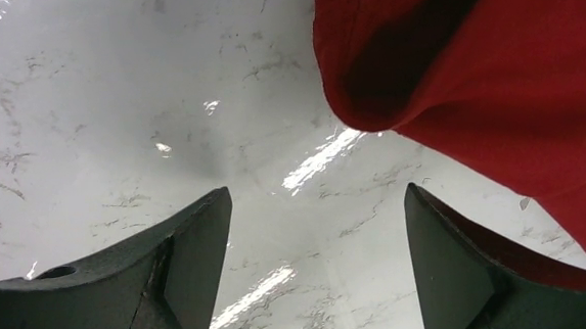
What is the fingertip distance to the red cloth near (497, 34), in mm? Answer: Approx. 84 mm.
